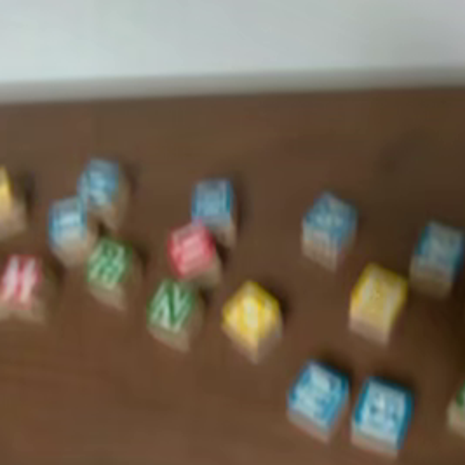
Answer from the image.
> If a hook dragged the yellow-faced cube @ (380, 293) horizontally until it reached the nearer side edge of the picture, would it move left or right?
Right.
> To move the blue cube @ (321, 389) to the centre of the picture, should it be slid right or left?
Left.
